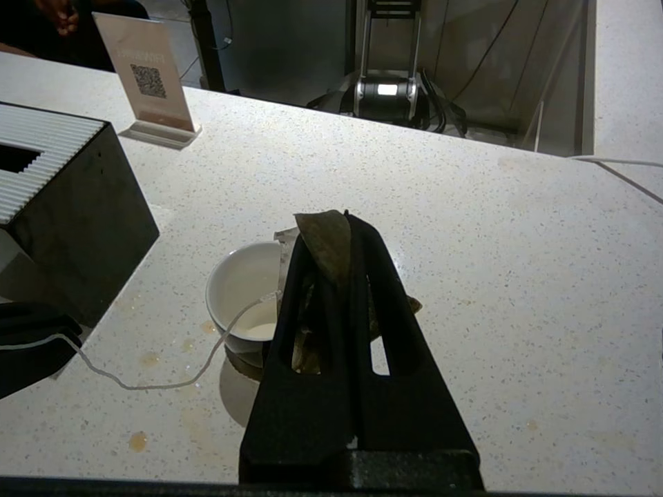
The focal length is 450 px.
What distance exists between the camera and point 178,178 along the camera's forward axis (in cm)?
55.9

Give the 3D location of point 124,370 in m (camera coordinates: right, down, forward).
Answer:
(-0.194, 0.114, 0.397)

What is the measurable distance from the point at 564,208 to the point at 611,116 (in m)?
0.209

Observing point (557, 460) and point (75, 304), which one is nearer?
point (557, 460)

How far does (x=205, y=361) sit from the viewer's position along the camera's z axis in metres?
0.402

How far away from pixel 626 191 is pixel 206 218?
483mm

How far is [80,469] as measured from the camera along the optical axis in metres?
0.344

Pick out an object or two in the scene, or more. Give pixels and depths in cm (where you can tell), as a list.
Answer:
- tea bag (327,248)
- black tissue box (16,201): 32.4 cm
- cup (244,297): 33.3 cm

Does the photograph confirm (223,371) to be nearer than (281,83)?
Yes

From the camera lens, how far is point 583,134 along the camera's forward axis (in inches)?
25.20

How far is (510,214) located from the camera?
1.658ft

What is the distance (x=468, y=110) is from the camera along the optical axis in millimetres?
1791

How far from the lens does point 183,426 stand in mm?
366

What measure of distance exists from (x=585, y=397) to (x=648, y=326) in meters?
0.100

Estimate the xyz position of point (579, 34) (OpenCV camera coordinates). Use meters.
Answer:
(0.548, -0.475, 1.017)

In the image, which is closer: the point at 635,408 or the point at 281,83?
the point at 635,408

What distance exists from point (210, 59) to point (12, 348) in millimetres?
1640

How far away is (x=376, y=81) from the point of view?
133.8 centimetres
